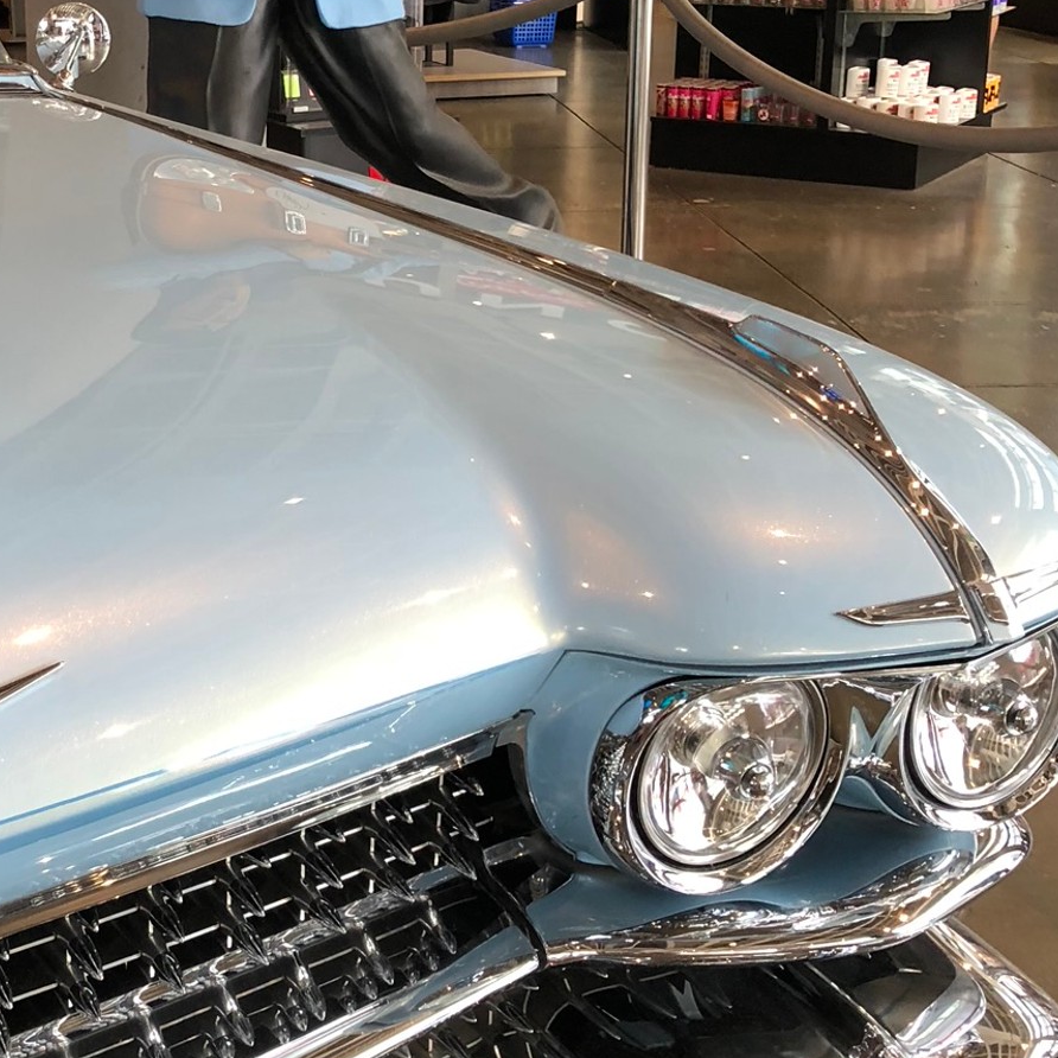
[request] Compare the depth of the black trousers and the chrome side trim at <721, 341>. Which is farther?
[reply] the black trousers
